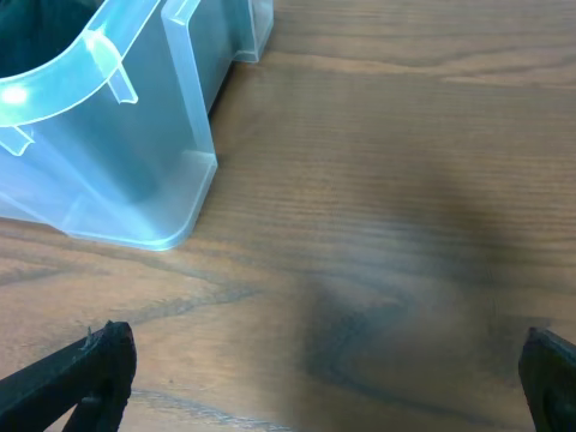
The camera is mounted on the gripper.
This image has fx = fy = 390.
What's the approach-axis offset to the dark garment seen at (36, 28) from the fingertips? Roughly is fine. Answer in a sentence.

The remaining forward travel before the fingers are even with the dark garment seen at (36, 28) is 0.15 m.

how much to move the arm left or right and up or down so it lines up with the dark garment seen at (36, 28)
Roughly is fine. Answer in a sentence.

Pointing the fingers straight at the dark garment seen at (36, 28) calls for a shift of 0.15 m left and 0.08 m up.

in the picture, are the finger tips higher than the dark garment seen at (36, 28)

No.

